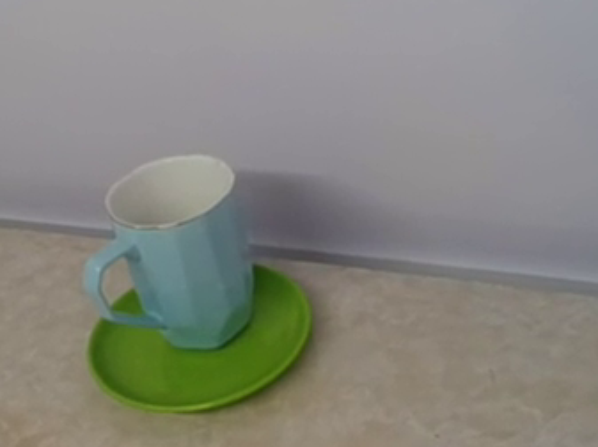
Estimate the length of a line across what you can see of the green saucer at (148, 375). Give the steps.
Physical size: about 14.5 cm
Edges: (100, 384), (309, 312)
Apparent size = sqrt((309 - 100)^2 + (384 - 312)^2) = 221 px
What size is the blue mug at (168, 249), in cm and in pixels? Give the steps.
Physical size: about 11.8 cm
Edges: (168, 158), (168, 339)
Apparent size = 339 - 158 = 181 px
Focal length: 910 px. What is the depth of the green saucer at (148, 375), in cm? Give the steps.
Distance from the camera = focal length * physical size / apparent size = 910 * 14.5 / 221 = 59.7 cm
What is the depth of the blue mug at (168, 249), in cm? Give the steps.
Distance from the camera = focal length * physical size / apparent size = 910 * 11.8 / 181 = 59.3 cm
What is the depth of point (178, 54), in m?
0.640
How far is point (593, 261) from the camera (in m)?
0.600
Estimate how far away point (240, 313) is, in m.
0.589
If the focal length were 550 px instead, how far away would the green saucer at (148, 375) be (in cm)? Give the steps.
Distance from the camera = focal length * physical size / apparent size = 550 * 14.5 / 221 = 36.1 cm
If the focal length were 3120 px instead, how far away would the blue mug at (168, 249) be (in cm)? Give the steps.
Distance from the camera = focal length * physical size / apparent size = 3120 * 11.8 / 181 = 203.4 cm
